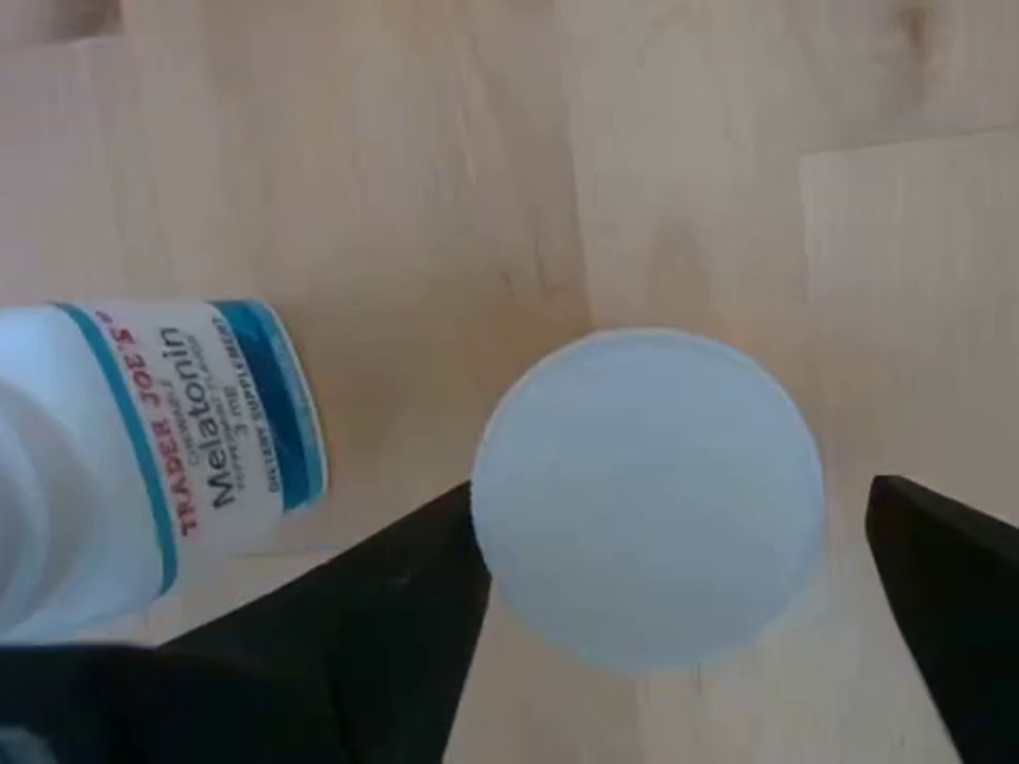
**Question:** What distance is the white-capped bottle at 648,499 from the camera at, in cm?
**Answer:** Depth: 8.6 centimetres.

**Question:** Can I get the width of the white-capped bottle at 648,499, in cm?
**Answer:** Probably around 4.4 centimetres.

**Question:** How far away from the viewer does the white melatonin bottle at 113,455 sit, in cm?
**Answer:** About 9.7 centimetres from the camera.

